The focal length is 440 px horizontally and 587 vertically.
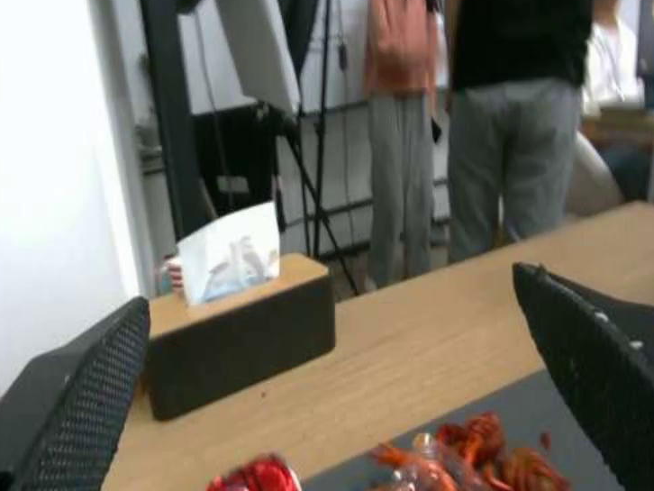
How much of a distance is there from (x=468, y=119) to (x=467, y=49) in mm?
125

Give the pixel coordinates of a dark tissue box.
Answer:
(237, 335)

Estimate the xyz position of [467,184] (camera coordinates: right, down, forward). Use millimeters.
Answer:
(360, -117, 1162)

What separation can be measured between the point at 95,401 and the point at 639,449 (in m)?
0.103

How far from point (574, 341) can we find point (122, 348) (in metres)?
0.101

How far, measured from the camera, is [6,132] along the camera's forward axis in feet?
1.395

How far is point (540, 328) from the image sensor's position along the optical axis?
0.363 feet

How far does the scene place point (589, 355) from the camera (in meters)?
0.094

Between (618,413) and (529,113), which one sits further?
(529,113)

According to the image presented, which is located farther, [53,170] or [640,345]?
[53,170]

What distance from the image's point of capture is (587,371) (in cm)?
9.5

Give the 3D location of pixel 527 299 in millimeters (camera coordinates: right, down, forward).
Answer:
(51, 11, 117)

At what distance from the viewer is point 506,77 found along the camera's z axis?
3.454ft

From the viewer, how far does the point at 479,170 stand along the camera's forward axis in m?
1.137

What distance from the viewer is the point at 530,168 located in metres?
1.072

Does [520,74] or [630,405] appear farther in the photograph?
[520,74]

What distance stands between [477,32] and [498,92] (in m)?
0.116

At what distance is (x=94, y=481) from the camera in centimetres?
8.4
